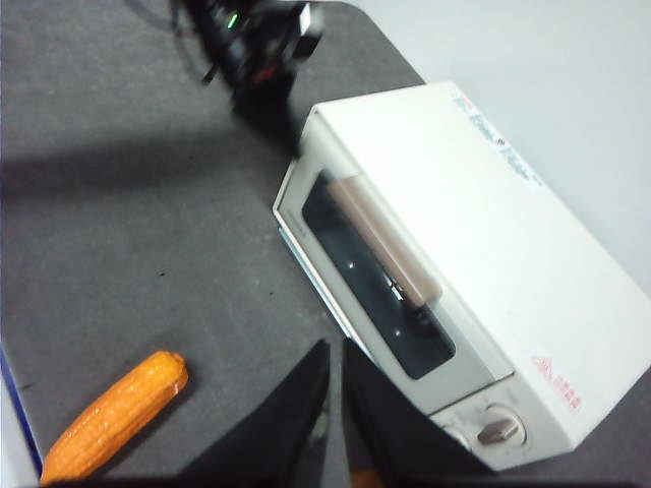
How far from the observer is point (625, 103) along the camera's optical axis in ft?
2.104

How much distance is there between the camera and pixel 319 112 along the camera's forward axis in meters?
0.442

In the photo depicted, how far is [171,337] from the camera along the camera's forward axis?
47.0cm

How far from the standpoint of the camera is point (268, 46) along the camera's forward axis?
38.6cm

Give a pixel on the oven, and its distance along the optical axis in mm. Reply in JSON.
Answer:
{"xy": [448, 203], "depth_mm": 420}

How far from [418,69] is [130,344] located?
2.383ft

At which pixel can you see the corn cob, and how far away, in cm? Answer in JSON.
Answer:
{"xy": [117, 412], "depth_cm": 37.9}

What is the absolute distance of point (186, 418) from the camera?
0.432m

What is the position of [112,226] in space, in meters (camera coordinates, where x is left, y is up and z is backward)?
(0.247, 0.018, -0.515)

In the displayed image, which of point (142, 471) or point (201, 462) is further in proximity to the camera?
point (142, 471)

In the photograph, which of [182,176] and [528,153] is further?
[528,153]

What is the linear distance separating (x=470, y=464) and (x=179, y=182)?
56.7cm

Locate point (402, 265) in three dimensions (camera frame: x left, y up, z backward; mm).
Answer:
(-56, -19, -376)

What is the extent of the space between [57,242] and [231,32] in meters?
0.287

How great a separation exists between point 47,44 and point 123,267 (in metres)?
0.372

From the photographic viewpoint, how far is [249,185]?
0.618 metres

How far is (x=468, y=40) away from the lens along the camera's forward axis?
0.799 m

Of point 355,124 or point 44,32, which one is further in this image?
point 44,32

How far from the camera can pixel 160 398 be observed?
404mm
